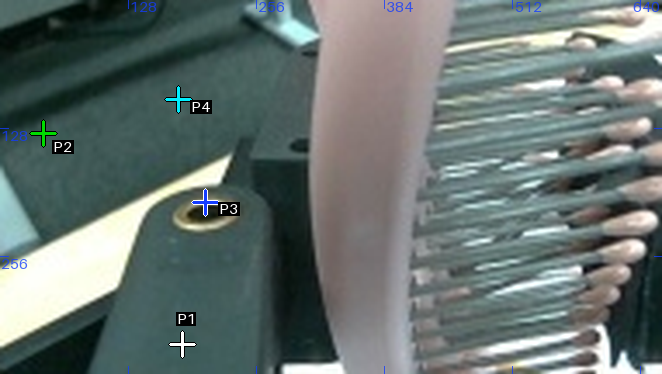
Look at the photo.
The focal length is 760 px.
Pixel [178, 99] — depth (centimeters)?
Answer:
172
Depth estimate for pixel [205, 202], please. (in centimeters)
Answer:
8
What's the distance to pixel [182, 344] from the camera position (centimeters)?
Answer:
6
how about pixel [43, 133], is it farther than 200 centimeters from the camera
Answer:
Nope
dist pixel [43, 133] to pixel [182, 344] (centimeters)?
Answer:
172
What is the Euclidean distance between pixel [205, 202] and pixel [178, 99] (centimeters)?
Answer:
168
